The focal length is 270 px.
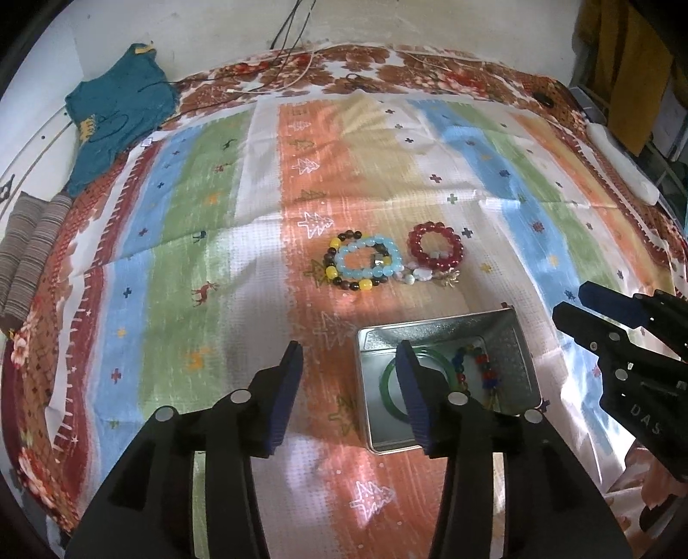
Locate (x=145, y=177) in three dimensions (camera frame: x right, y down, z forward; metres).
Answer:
(-0.405, -0.211, 0.380)

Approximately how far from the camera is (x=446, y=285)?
278 millimetres

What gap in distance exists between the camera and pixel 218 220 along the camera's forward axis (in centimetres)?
31.3

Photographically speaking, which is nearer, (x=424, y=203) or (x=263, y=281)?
(x=263, y=281)

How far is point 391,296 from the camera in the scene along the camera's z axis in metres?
0.272

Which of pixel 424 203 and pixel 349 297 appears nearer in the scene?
pixel 349 297

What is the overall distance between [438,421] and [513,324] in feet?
0.537

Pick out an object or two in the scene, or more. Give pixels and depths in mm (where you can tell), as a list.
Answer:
- white bar (624, 159)
- red bead bracelet (413, 245)
- open metal tin (435, 324): 198 mm
- multicoloured bead bracelet (486, 374)
- green bangle (434, 354)
- teal garment (116, 108)

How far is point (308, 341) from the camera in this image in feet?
0.780

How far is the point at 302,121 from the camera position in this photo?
0.440 m

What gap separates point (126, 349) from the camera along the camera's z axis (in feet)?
0.729

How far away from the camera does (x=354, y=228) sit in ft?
1.035

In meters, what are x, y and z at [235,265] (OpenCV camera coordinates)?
(-0.128, -0.020, 0.280)

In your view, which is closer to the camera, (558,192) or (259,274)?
(259,274)

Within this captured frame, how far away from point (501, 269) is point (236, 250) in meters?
0.315

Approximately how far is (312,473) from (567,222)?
1.698 ft

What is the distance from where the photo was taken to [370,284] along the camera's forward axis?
27.4 cm

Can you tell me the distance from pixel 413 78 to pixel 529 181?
48.9cm
